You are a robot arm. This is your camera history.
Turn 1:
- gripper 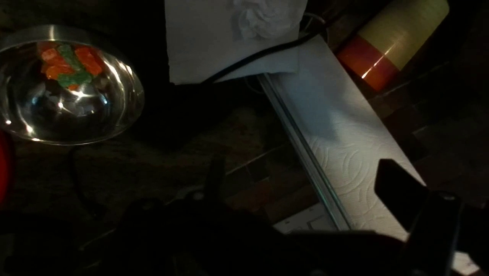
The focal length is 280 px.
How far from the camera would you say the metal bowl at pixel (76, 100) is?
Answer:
Roughly 26.2 cm.
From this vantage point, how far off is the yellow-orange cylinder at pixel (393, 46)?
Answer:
Roughly 33.4 cm.
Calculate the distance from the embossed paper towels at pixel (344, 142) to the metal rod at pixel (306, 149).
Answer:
Roughly 3.4 cm.
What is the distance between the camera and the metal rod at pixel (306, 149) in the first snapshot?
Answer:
Roughly 25.7 cm.
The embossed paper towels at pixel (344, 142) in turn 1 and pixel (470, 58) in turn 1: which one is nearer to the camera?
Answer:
The embossed paper towels at pixel (344, 142) in turn 1.
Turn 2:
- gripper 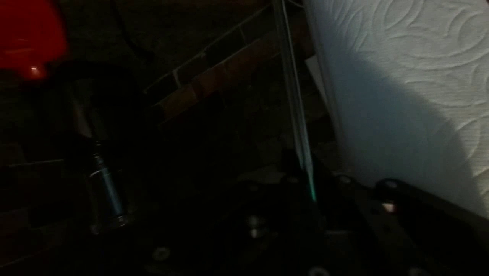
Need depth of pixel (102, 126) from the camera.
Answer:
Roughly 52.1 cm.
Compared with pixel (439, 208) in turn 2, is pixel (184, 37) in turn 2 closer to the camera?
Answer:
Nope.
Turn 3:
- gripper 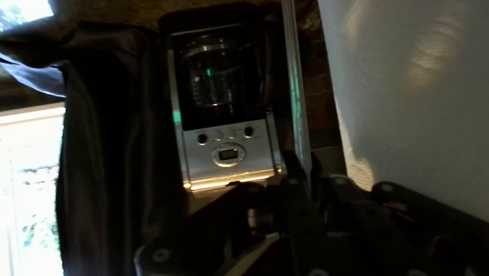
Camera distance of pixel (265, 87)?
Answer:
Roughly 53.2 cm.
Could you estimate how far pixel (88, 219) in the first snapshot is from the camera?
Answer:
Roughly 52.3 cm.
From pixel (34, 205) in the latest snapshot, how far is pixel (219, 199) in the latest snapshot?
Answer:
Roughly 103.4 cm.
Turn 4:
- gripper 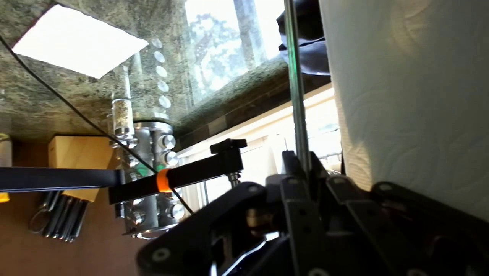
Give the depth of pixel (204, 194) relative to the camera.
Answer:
Roughly 119.9 cm.
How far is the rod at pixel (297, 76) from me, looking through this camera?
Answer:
Roughly 15.4 cm.
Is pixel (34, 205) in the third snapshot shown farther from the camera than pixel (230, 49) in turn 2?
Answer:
Yep.
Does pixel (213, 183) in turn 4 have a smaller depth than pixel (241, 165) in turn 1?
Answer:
Nope.
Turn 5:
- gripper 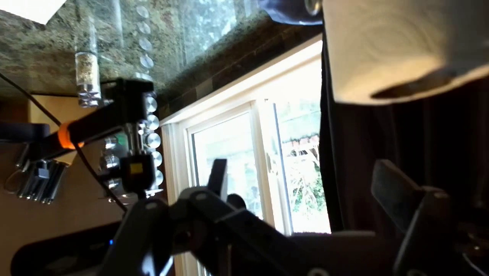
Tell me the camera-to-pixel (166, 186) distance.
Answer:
Roughly 115.0 cm.
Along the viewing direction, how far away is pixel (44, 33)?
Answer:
Roughly 55.1 cm.
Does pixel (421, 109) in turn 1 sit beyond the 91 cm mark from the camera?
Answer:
Nope.
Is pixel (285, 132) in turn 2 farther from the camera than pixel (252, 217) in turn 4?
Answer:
Yep.
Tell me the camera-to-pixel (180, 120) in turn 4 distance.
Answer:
Roughly 97.8 cm.
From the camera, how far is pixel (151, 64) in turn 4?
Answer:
Roughly 58.0 cm.
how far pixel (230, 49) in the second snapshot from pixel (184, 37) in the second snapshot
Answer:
Roughly 9.7 cm.
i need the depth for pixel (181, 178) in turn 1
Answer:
Roughly 52.1 cm.
